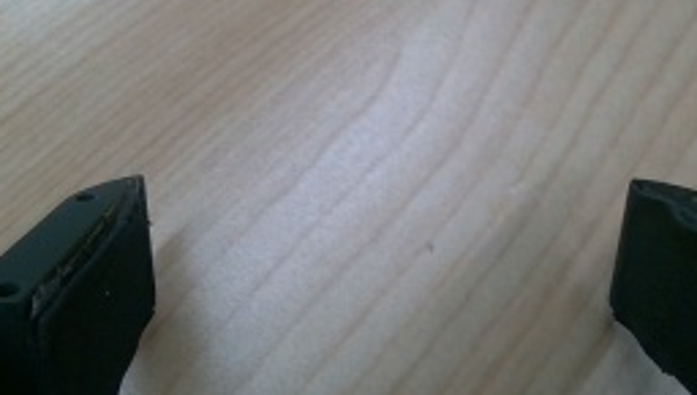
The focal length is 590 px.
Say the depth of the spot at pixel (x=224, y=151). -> 0.115 metres
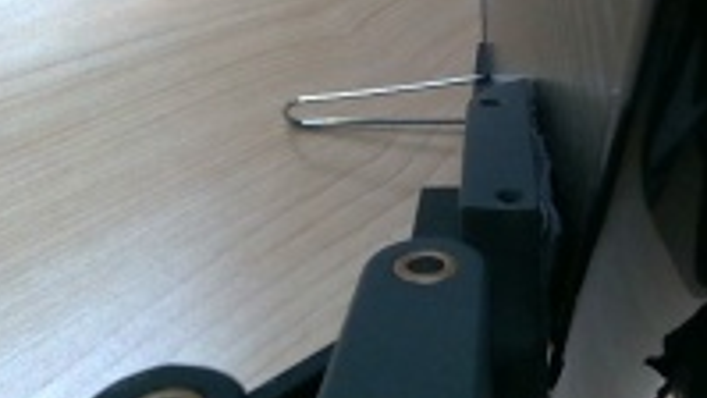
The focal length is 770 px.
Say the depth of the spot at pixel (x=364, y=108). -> 0.295 metres
